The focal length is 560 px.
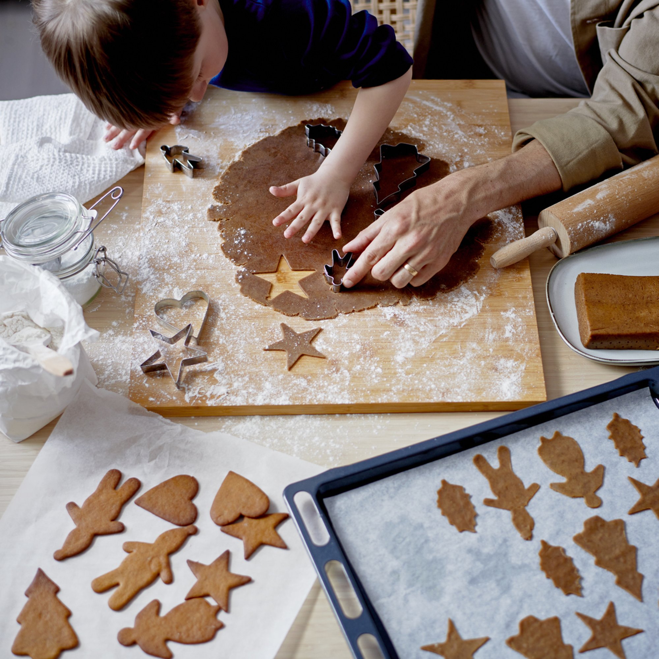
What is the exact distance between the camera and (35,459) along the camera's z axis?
838 millimetres

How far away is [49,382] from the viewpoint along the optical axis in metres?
0.79

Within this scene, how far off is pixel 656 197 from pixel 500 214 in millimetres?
265

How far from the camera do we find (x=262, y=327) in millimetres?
952

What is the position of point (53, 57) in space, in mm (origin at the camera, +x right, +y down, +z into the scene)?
(-401, -395, 815)

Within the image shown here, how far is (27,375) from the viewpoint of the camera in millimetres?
768

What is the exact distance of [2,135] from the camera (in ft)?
3.89

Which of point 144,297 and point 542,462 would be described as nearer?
point 542,462

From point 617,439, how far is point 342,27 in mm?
863

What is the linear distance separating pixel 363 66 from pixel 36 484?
914mm

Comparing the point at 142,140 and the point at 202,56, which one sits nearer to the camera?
the point at 202,56

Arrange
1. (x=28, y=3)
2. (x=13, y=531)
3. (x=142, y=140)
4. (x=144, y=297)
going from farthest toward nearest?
(x=28, y=3), (x=142, y=140), (x=144, y=297), (x=13, y=531)

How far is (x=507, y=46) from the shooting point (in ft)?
4.68

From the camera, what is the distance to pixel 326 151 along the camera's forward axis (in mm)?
1150

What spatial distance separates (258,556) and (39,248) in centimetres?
57

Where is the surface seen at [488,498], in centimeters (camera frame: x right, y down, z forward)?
(22, 23, 77)

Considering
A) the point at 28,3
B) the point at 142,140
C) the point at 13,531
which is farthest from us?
the point at 28,3

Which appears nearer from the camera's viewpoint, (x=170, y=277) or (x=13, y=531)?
(x=13, y=531)

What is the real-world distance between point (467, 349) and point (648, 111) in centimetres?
58

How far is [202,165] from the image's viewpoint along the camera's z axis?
115cm

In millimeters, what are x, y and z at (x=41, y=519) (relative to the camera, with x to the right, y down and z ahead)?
(-404, 267, 789)

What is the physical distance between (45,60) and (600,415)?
1.47 m

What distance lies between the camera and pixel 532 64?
55.8 inches
